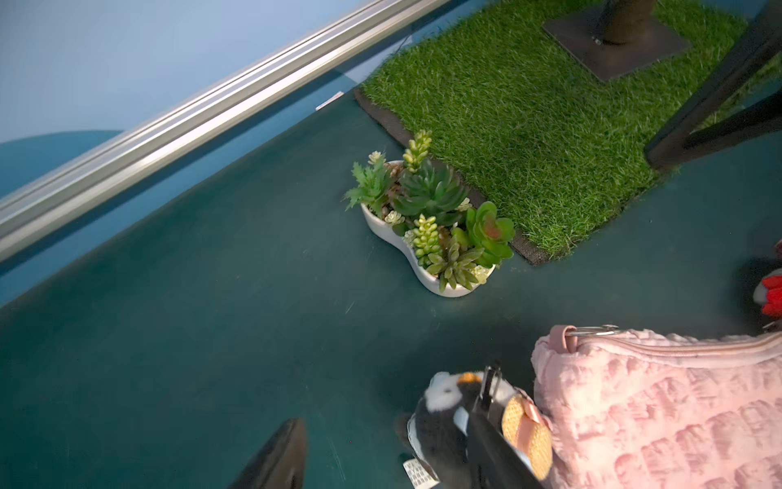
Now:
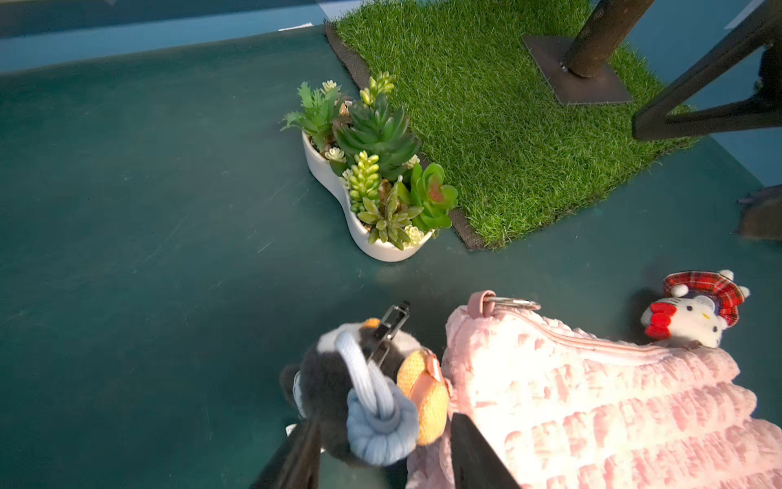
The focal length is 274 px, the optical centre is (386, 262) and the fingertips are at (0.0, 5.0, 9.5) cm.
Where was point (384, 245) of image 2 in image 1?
[454, 289]
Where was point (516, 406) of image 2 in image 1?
[620, 432]
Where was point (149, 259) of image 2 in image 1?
[268, 339]
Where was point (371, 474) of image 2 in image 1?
out of view
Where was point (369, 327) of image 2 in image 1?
[466, 383]
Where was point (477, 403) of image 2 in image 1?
[580, 435]
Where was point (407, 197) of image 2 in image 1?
[466, 239]
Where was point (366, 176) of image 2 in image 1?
[428, 236]
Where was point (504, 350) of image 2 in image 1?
[596, 382]
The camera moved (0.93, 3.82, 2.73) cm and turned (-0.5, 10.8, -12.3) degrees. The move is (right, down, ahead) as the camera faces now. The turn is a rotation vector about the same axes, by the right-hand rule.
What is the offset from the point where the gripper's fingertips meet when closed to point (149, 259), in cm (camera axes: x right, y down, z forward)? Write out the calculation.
Match in image 1: (268, 339)
Lens distortion: small, but non-square pixels can throw off triangulation
Depth by eye: about 21.1 cm
Right of the camera = (x - centre x) * depth / focal length = (149 - 386) * 21.1 / 274 = -18.3 cm
Down from the camera = (y - centre y) * depth / focal length = (259 - 262) * 21.1 / 274 = -0.2 cm
Offset = (right, down, depth) - fingertips = (-18.3, -0.2, 21.1) - (0.0, 5.0, 9.5) = (-18.3, -5.2, 11.6) cm
Between the fingers? no
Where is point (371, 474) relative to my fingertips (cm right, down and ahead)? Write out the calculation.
Match in image 1: out of view, so can't triangulate
Depth by eye: about 19.1 cm
Right of the camera: about -1.0 cm
Down from the camera: about 13.8 cm
Offset = (right, down, depth) - fingertips = (-1.0, 13.8, 19.1) - (0.0, 5.0, 9.5) = (-1.0, 8.8, 9.6) cm
Between the fingers? no
